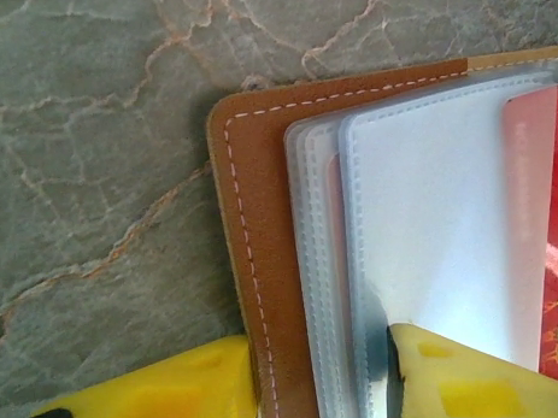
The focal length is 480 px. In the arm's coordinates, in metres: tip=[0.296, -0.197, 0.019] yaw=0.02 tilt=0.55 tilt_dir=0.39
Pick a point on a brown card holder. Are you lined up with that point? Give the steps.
Brown card holder: pixel (248, 122)
Where the gripper would land: (325, 352)
Offset right in the picture ≈ -0.011 m
Offset up in the picture ≈ 0.046 m
Picture right, in the arm's axes = (cos(yaw), sin(yaw)) = (cos(0.02), sin(0.02)) = (1.000, 0.020)
Picture up, in the arm's axes = (-sin(yaw), cos(yaw)) = (-0.020, 1.000)
Move = offset right × picture right + offset up × picture up = -0.011 × (1.000, 0.020) + 0.046 × (-0.020, 1.000) = (-0.012, 0.046) m
New position = tip + move = (0.296, -0.197) + (-0.012, 0.046) = (0.284, -0.151) m
Length of the move = √((-0.012)² + 0.046²) = 0.048 m
Lined up (within 0.02 m)? 0.048 ≥ 0.02, so no
